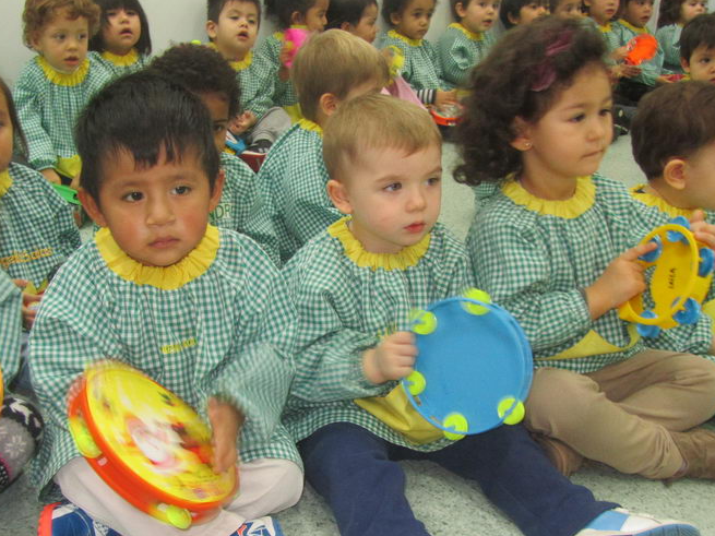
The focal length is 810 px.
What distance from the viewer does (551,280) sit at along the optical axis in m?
1.58

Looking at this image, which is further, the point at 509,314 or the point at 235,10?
the point at 235,10

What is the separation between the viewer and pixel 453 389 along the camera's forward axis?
1.32 metres

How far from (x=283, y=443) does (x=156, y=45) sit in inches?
116

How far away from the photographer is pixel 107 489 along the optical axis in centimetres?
120

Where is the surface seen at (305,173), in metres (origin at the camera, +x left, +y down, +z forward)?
(0.14, -0.24, 2.11)

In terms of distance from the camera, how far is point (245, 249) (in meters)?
1.39

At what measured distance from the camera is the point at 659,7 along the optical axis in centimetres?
603

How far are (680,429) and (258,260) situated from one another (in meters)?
0.91

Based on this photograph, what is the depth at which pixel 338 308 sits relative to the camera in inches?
56.0

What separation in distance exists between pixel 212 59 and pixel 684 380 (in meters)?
1.28

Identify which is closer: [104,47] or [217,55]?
[217,55]

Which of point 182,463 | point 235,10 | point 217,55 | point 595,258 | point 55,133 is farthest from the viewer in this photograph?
point 235,10

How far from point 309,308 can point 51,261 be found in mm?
703

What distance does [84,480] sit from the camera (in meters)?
1.22

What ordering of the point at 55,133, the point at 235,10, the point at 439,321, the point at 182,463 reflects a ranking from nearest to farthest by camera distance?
the point at 182,463, the point at 439,321, the point at 55,133, the point at 235,10

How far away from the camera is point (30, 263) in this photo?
1.72 metres

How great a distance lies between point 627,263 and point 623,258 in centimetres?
1

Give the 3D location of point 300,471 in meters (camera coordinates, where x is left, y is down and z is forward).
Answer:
(0.10, 0.34, 1.34)

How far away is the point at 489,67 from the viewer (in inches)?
66.4

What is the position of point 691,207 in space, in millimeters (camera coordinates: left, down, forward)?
(-758, -133, 1912)

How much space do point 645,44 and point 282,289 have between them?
328cm
